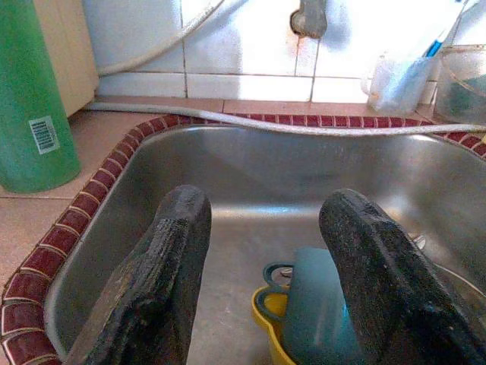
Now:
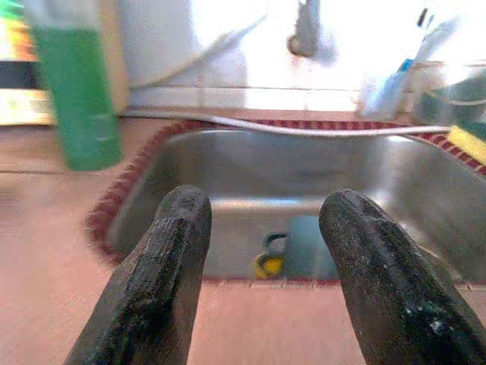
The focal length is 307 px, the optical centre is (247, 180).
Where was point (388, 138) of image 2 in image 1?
[408, 138]
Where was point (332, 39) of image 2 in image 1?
[343, 15]
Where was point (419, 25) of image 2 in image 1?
[458, 1]
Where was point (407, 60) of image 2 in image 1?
[435, 43]
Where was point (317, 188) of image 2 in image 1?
[321, 194]
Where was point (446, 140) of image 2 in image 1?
[479, 141]
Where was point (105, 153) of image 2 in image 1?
[53, 169]
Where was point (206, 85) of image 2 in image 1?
[191, 71]
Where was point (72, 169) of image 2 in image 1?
[7, 192]
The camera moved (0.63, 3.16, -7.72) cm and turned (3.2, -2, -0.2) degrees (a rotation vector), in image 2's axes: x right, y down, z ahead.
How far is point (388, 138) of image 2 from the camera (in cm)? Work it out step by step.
In image 1: (408, 138)
Lens distortion: small
Corrected for the turn = (408, 138) rotated by (-3.2, 2, 0.2) degrees = (421, 155)
Disparity in x = 421 - 388 = 33 px
Pixels from centre = 421 - 247 = 174 px
Depth = (focal length * move right - pixels from centre * move ahead) / disparity = (307 * 0.63 - 174 * (-7.72)) / 33 = (193.41 - (-1343.28)) / 33 = 1536.69 / 33 = 46.6 cm
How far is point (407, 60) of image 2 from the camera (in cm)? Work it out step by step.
In image 1: (435, 43)
Lens distortion: small
Corrected for the turn = (435, 43) rotated by (-3.2, 2, 0.2) degrees = (446, 61)
Disparity in x = 446 - 407 = 39 px
Pixels from centre = 446 - 247 = 199 px
Depth = (focal length * move right - pixels from centre * move ahead) / disparity = (307 * 0.63 - 199 * (-7.72)) / 39 = (193.41 - (-1536.28)) / 39 = 1729.69 / 39 = 44.4 cm
